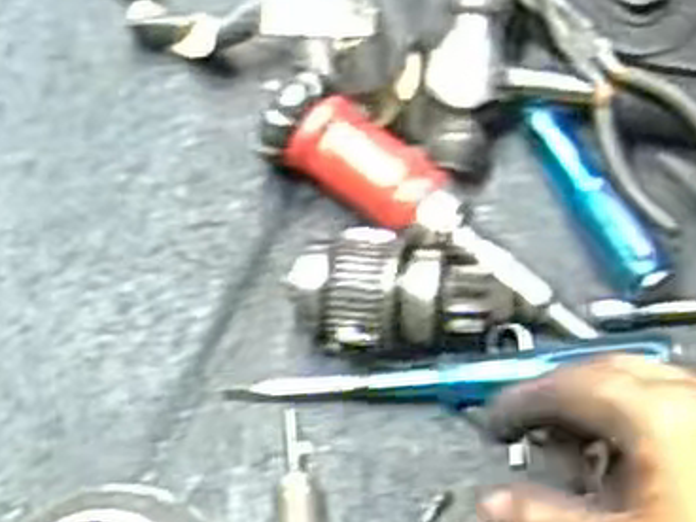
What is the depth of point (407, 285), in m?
0.577
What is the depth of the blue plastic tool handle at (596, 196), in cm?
62.4
